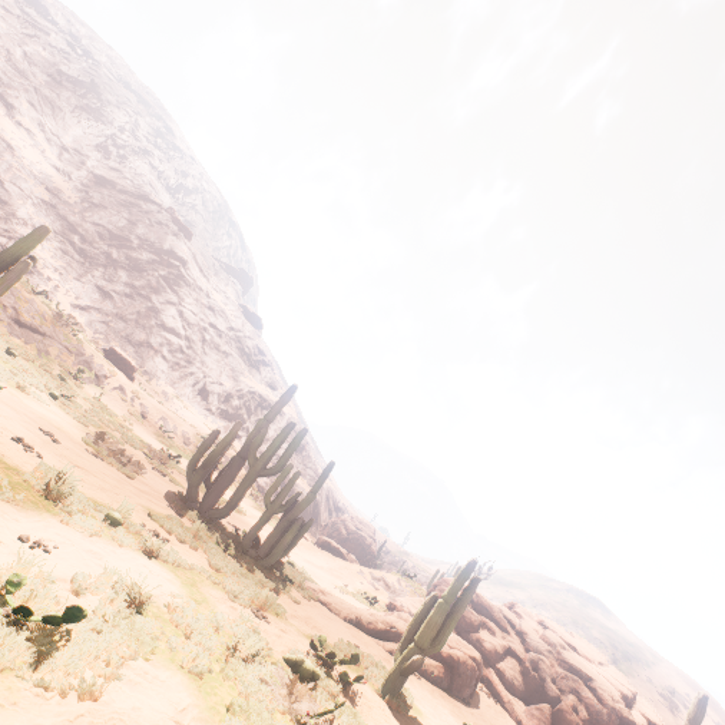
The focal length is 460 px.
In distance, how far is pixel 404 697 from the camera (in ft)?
32.8

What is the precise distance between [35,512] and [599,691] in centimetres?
2148

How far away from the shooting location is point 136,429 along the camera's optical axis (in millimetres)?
24537

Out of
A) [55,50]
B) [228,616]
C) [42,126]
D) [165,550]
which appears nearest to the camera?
[228,616]

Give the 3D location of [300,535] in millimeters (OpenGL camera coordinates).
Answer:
(-1933, -5508, -14228)

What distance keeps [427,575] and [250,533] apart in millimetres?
52331

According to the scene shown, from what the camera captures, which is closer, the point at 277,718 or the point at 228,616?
the point at 277,718

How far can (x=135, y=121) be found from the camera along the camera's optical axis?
2935 inches

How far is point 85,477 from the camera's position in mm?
10201

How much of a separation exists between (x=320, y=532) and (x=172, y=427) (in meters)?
25.5

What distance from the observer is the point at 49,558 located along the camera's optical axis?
5969 mm

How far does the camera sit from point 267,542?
13912 mm

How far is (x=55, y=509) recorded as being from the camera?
7.21 m

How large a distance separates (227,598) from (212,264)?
65.9 meters

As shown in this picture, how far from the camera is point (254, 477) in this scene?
16.1 meters

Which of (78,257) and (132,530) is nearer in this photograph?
(132,530)

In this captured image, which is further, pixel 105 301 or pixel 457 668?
pixel 105 301

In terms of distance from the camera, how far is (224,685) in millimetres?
5636

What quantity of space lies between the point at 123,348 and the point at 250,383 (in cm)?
1414

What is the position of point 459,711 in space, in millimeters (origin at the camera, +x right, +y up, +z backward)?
(2951, -10645, -13010)

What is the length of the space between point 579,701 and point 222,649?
18467mm

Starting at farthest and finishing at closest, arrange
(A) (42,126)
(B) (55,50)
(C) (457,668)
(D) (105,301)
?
(B) (55,50)
(A) (42,126)
(D) (105,301)
(C) (457,668)

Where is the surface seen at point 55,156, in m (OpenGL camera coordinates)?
(-34.69, 22.97, -56.34)
